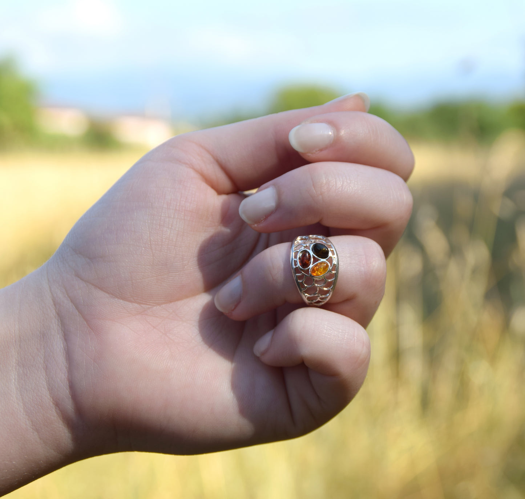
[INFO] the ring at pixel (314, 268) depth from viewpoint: 6.5 in.
